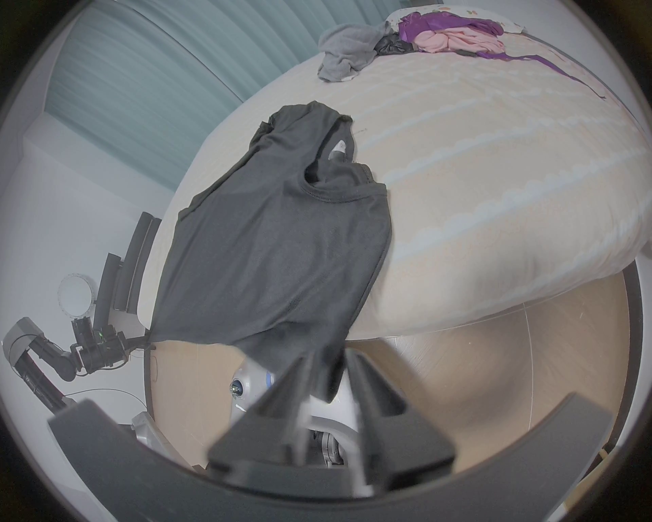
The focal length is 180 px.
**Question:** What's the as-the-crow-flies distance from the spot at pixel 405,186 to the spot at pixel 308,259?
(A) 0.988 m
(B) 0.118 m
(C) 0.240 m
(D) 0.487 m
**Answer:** B

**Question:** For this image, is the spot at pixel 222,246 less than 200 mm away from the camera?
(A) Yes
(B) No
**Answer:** B

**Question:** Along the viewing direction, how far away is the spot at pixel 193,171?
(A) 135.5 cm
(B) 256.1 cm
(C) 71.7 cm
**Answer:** C

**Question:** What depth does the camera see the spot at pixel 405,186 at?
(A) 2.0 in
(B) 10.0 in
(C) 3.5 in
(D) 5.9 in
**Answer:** D

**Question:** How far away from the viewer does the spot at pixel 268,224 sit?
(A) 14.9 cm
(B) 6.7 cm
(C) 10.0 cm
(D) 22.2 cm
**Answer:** D

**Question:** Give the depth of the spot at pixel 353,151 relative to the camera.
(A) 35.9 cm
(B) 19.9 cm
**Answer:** B

